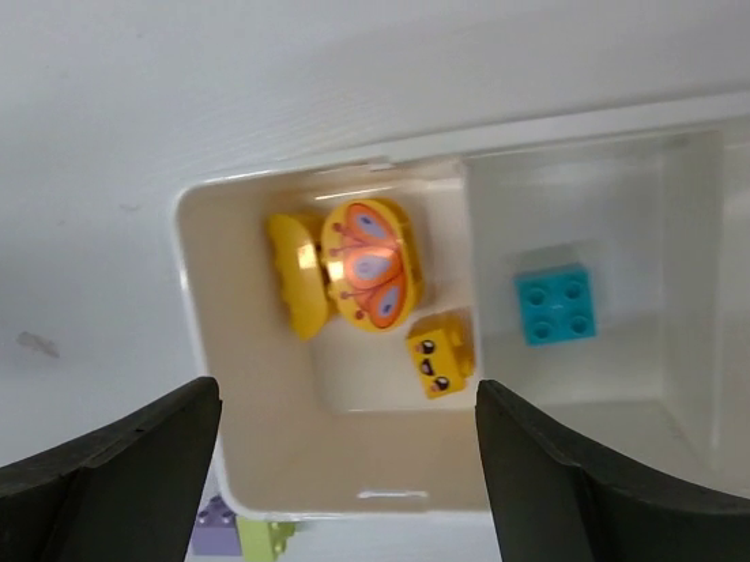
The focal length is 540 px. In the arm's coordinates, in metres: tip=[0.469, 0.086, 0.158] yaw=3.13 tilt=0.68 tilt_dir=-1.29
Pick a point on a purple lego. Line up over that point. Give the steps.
Purple lego: pixel (215, 536)
Going straight down, the gripper lands at: (407, 314)
Error right in the picture ≈ -0.110 m
Error up in the picture ≈ -0.139 m
Picture right, in the arm's axes = (cos(yaw), sin(yaw)) = (cos(3.13), sin(3.13)) = (-1.000, 0.012)
Picture up, in the arm's axes = (-sin(yaw), cos(yaw)) = (-0.012, -1.000)
Move = error right * picture right + error up * picture up = -0.110 * (-1.000, 0.012) + (-0.139) * (-0.012, -1.000) = (0.112, 0.138) m
Goal = tip + move = (0.469, 0.086) + (0.112, 0.138) = (0.581, 0.224) m
Length of the move = sqrt(0.112^2 + 0.138^2) = 0.178 m
Lined up before the move (within 0.02 m)? 0.178 >= 0.02, so no
